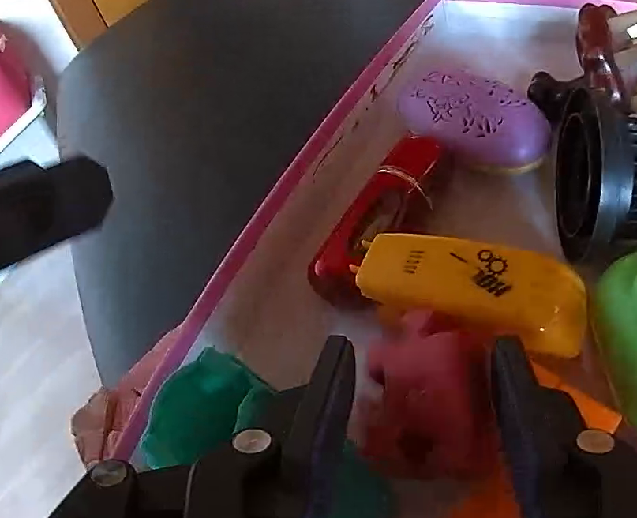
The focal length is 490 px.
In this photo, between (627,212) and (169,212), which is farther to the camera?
(169,212)

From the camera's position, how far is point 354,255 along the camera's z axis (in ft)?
0.525

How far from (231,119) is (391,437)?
0.285 m

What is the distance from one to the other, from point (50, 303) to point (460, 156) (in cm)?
160.8

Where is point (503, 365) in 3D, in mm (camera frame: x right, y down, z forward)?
(40, 24, 100)

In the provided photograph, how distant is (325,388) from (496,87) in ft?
0.468

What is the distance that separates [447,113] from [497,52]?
85mm

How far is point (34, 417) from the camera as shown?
120.1 cm

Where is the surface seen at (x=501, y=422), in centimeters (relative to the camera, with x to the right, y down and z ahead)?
(3.8, 3.6, 9.5)

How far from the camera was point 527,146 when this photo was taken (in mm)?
161

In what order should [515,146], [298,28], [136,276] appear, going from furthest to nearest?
[298,28]
[136,276]
[515,146]

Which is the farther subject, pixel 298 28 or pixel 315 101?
pixel 298 28

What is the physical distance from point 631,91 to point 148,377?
21.9cm

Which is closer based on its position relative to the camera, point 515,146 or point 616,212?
point 616,212

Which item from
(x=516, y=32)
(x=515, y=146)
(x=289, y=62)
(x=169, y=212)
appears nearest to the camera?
(x=515, y=146)

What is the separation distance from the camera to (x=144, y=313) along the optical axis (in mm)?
242

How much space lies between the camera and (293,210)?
0.629 feet

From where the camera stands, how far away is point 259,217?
0.180m

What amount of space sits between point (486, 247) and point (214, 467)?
0.316 feet

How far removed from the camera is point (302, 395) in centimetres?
9.8

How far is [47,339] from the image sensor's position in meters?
1.359

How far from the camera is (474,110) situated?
17.3cm

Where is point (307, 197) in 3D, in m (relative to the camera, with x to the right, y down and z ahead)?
(-0.005, -0.025, 0.196)
